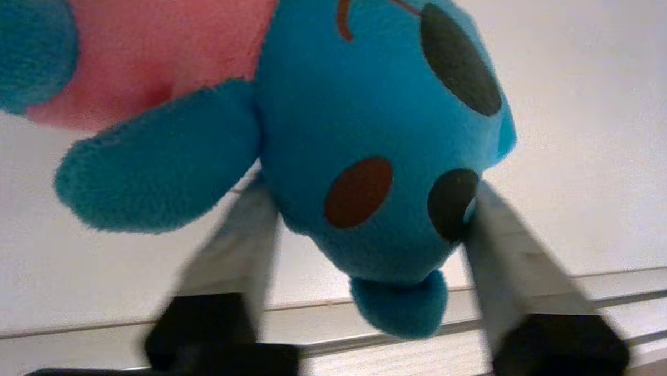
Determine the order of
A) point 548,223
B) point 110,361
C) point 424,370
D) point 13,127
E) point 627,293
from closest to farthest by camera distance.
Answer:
1. point 13,127
2. point 110,361
3. point 424,370
4. point 548,223
5. point 627,293

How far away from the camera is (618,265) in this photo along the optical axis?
0.34 m

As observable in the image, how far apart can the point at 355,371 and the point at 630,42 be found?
1.180 feet

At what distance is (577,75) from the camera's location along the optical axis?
290mm

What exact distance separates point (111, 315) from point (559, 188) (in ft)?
1.04

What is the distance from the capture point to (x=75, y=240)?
0.520 feet

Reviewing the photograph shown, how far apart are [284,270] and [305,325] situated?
3.7 centimetres

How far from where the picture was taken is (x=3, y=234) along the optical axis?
0.485 ft

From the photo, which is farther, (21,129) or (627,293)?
(627,293)

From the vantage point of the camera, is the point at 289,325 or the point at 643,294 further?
the point at 643,294

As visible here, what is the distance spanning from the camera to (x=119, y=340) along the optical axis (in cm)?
17.2

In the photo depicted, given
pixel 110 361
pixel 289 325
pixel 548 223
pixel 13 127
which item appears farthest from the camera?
pixel 548 223

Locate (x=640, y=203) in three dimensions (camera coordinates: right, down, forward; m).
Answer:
(0.292, 0.015, 0.340)

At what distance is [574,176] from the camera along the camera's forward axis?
0.973ft

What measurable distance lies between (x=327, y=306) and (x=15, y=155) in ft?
0.55

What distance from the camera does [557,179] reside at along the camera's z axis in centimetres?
28.8

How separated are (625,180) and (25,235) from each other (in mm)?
434

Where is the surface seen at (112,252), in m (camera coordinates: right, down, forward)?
(-0.101, 0.029, 0.165)

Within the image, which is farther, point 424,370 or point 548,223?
point 548,223

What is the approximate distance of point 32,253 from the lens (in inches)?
6.01

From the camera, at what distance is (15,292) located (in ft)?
0.50

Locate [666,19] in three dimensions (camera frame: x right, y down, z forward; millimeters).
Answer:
(313, -158, 340)
